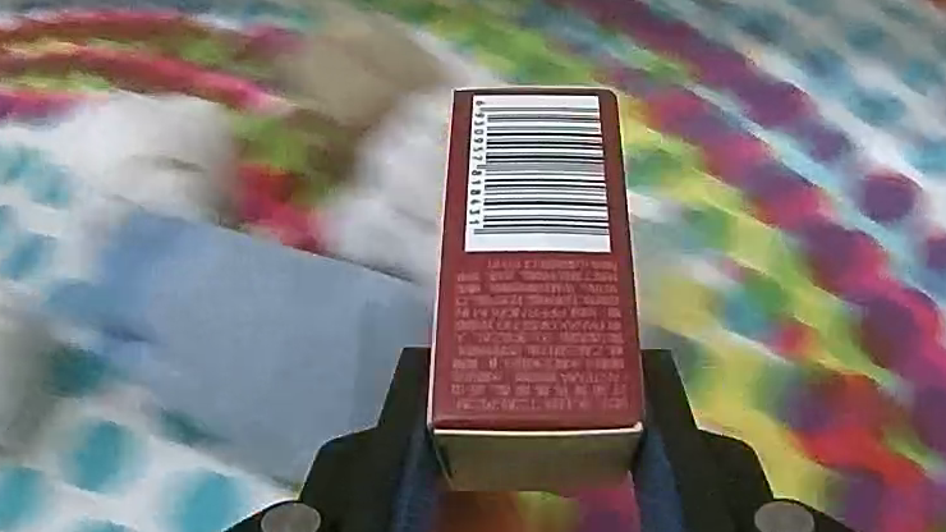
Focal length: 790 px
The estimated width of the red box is 29 mm.
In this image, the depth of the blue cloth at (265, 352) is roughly 177 mm.
